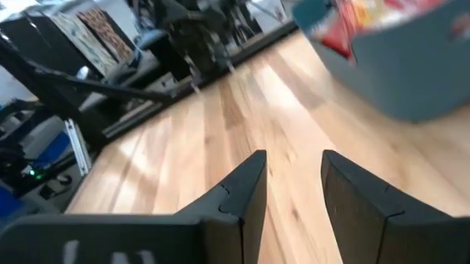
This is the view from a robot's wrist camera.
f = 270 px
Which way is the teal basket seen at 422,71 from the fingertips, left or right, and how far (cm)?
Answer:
That's 11.4 cm right.
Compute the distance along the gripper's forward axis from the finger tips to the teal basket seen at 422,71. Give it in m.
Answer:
0.121 m more.
